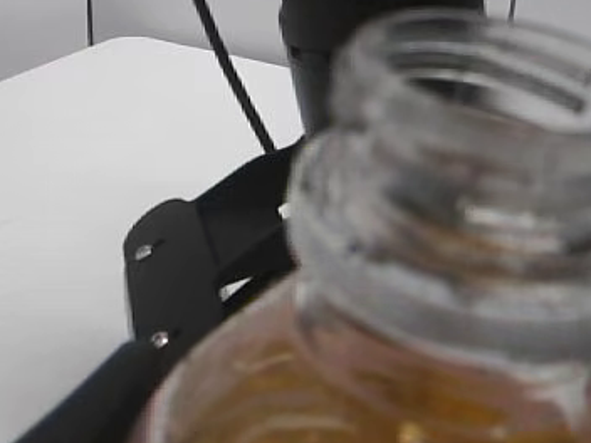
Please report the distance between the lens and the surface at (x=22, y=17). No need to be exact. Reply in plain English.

The picture puts the surface at (x=22, y=17) at a depth of 28 inches.

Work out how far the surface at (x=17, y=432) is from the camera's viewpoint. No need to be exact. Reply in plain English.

The distance between the lens and the surface at (x=17, y=432) is 12 inches.

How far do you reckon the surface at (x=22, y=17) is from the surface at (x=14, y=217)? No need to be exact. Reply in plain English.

The vector from the surface at (x=22, y=17) to the surface at (x=14, y=217) has a length of 13 inches.

